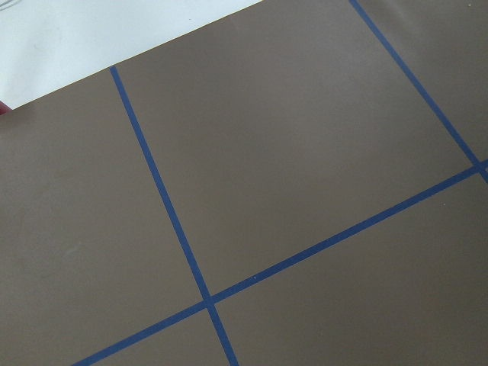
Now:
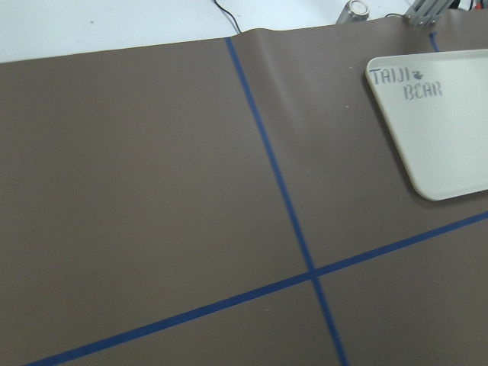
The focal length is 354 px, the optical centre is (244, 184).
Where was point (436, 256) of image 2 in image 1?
out of view
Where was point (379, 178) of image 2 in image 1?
out of view
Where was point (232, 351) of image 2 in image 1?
[419, 244]
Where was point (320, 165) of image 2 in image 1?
[459, 65]
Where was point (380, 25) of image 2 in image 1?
out of view
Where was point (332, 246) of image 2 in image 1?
out of view
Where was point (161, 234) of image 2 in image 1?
[327, 159]
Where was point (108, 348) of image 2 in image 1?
[312, 256]
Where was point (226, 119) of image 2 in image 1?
[354, 46]
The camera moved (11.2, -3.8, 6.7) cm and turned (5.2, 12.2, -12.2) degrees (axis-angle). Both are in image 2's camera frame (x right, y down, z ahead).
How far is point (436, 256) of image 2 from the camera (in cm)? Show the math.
Match in image 1: out of view, so can't triangulate
Estimated depth ≈ 50.4 cm
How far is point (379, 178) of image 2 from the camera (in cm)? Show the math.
Match in image 1: out of view, so can't triangulate
Estimated depth ≈ 53.5 cm
